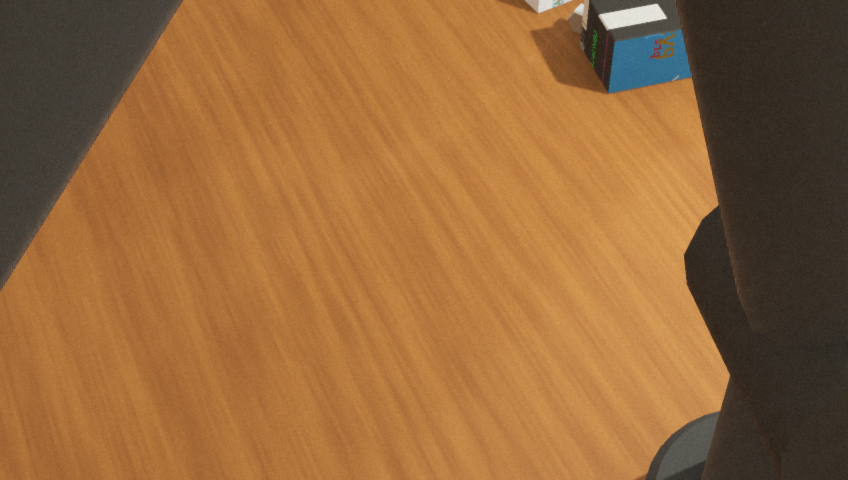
Query: Report the depth value at the spot at column 179, row 301. In m, please. A rough figure will do. Format: JSON
Result: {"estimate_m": 0.60}
Query: Depth of the spot at column 543, row 312 from the viewer (m)? A rough figure will do. Format: JSON
Result: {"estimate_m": 0.59}
Query: Distance from the spot at column 599, row 38 to the spot at column 27, row 239 (m)? A rough figure will do. Format: JSON
Result: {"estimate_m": 0.56}
Query: Quick one: depth of the spot at column 599, row 38 (m)? A rough figure will do. Format: JSON
Result: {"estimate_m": 0.69}
Query: Find the depth of the spot at column 27, row 239. In m, please. A rough figure will do. Format: JSON
Result: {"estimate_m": 0.16}
Query: Relative to the camera, is the spot at column 689, row 170 farther off than the spot at column 737, row 440? Format: JSON
Result: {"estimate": true}
